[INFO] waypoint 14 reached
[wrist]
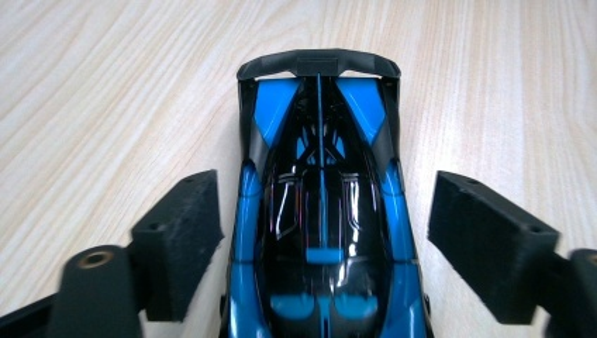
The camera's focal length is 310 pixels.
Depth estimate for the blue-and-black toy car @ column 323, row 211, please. 8.8 cm
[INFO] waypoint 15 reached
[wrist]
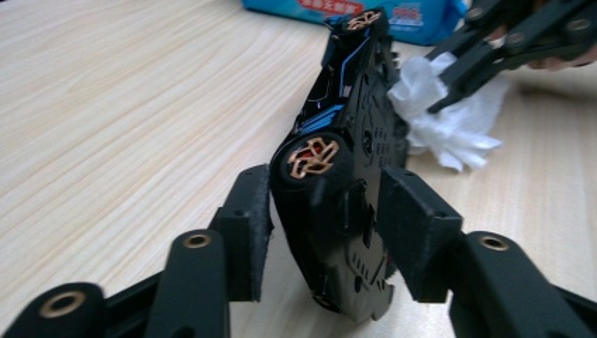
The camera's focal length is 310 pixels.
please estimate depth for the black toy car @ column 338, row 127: 9.1 cm
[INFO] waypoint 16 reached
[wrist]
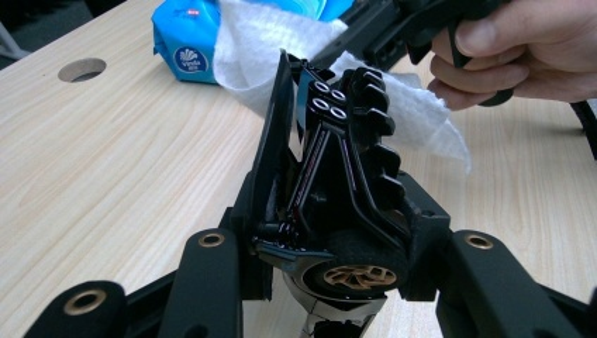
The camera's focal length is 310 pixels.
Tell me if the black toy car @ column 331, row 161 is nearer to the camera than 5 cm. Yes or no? no
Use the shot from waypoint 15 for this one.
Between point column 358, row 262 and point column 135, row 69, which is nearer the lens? point column 358, row 262
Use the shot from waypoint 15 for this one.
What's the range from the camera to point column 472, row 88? 15.5 cm
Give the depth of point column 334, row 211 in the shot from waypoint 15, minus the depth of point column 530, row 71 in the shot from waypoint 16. -9.9 cm
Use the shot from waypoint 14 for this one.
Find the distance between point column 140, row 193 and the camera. 14.2 cm
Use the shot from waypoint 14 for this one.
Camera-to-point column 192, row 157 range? 15.0 cm
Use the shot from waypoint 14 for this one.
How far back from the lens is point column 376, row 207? 9.2 cm
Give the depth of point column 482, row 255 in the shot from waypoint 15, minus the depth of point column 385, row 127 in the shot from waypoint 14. -4.0 cm
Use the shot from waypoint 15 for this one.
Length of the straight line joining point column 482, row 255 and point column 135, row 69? 25.0 cm
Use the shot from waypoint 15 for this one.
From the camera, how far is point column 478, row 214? 15.8 cm
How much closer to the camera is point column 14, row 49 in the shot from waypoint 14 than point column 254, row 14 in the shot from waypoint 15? 11.2 cm
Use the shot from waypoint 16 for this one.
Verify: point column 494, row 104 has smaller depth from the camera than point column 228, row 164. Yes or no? yes
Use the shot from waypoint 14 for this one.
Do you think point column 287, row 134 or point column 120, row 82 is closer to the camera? point column 287, row 134
